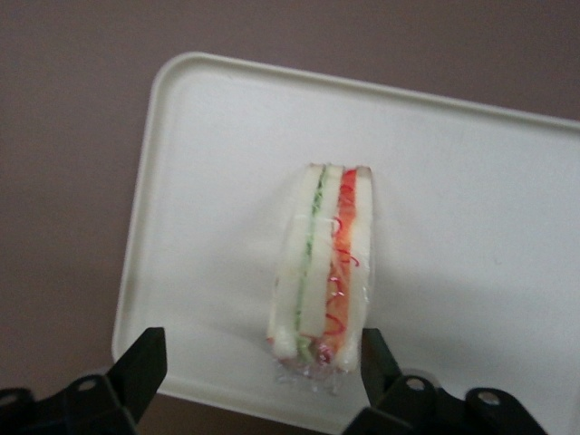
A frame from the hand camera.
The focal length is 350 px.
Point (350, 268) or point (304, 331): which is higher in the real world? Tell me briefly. Point (304, 331) is higher.
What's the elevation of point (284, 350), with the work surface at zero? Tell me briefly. Its height is 10.0 cm.
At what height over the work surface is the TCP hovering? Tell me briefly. I'd estimate 11.1 cm.
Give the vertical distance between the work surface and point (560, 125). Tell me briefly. It's 0.0 cm up.
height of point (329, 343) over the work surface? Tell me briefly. It's 9.9 cm up.
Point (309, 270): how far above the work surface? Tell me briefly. Its height is 8.3 cm.
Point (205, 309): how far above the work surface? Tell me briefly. It's 0.0 cm up.
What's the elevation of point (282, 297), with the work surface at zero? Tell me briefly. Its height is 8.9 cm.
